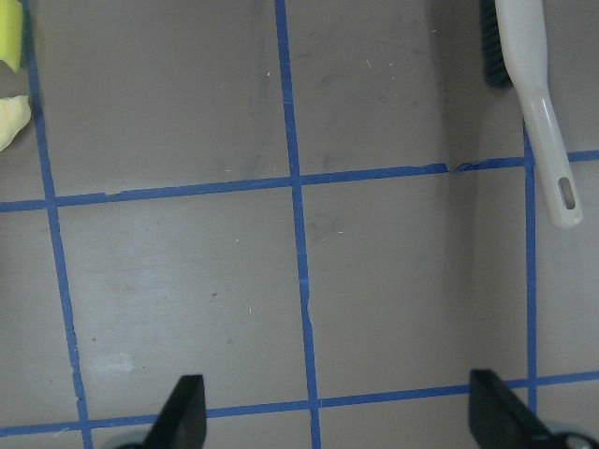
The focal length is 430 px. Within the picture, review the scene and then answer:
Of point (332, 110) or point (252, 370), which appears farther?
point (252, 370)

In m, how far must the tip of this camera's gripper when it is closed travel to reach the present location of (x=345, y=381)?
0.323

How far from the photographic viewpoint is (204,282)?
1.458ft

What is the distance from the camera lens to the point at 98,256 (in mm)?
438

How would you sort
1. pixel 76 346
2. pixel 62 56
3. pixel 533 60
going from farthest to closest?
pixel 76 346, pixel 62 56, pixel 533 60

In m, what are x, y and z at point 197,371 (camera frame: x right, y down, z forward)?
(-0.108, 0.153, 0.457)

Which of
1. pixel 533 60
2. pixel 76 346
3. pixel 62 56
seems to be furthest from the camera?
pixel 76 346

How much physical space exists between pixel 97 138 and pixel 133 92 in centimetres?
5.8

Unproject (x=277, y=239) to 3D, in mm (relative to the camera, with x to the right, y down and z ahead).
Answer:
(-24, 14, 441)

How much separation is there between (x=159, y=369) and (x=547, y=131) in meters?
0.434

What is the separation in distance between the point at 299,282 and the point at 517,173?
24.7 centimetres

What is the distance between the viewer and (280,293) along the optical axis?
1.471 feet

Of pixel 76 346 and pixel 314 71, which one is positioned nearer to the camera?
pixel 314 71

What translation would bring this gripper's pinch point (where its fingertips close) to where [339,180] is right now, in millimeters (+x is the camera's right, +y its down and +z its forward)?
(26, -104, 275)

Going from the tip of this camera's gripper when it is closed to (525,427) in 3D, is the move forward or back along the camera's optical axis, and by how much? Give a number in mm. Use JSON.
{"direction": "back", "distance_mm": 50}

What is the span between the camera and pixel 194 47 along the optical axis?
1.362ft

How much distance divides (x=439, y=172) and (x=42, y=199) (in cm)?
39.7

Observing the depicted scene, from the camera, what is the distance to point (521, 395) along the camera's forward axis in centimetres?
47.1

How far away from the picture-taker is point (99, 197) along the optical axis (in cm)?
43.1

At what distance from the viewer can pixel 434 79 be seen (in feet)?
1.396

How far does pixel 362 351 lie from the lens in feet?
1.506

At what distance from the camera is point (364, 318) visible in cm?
45.4

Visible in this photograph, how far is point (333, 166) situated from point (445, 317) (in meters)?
0.198

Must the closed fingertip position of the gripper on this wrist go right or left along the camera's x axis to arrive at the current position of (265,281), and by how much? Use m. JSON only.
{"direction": "left", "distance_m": 0.049}

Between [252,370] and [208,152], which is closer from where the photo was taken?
[208,152]

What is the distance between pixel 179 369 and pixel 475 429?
0.375m

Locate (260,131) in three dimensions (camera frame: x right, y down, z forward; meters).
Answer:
(-0.039, -0.093, 0.427)
